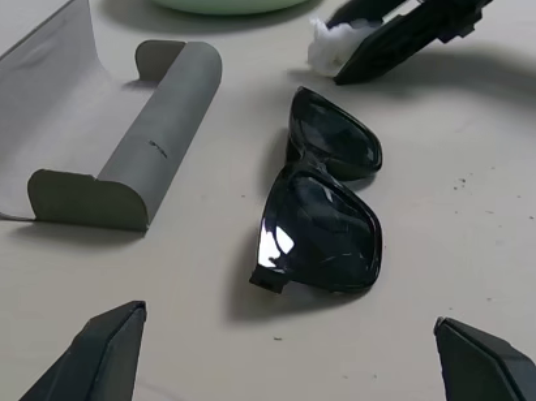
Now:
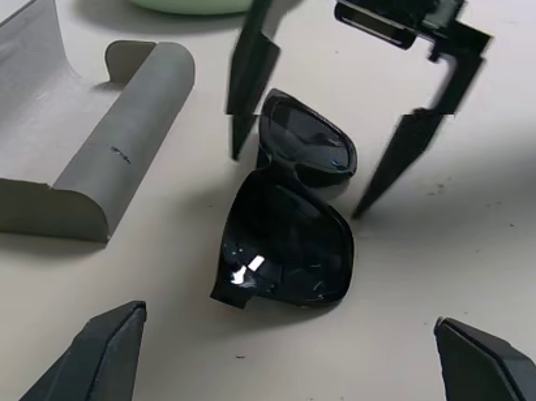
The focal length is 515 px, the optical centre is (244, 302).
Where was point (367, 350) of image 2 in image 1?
[397, 333]
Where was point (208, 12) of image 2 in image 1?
[231, 12]
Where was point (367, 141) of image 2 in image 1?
[392, 137]
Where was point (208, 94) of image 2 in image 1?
[235, 91]
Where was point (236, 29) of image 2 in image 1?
[260, 29]
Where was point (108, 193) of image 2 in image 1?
[148, 184]
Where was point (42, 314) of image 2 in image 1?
[88, 298]
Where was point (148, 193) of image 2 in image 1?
[182, 185]
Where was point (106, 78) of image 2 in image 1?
[135, 77]
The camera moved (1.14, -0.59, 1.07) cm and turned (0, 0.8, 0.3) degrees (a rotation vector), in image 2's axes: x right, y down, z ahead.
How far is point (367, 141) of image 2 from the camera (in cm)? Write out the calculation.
Match in image 1: (392, 137)
Lens distortion: small
With the camera's turn undone = (392, 137) rotated by (0, -0.8, -0.3) degrees = (383, 137)
Shift in x = 383 - 367 = 16 px
Pixels from centre = 383 - 244 = 139 px
Depth = (focal length * move right - pixels from centre * move ahead) / shift = (515 * 1.14 - 139 * 1.07) / 16 = (587.1 - 148.73) / 16 = 438.37 / 16 = 27.4 cm
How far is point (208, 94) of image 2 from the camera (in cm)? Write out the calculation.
Match in image 1: (235, 91)
Lens distortion: small
With the camera's turn undone = (235, 91) rotated by (0, -0.8, -0.3) degrees = (227, 91)
Shift in x = 227 - 208 = 19 px
Pixels from centre = 227 - 244 = -17 px
Depth = (focal length * move right - pixels from centre * move ahead) / shift = (515 * 1.14 - (-17) * 1.07) / 19 = (587.1 - (-18.19)) / 19 = 605.29 / 19 = 31.9 cm
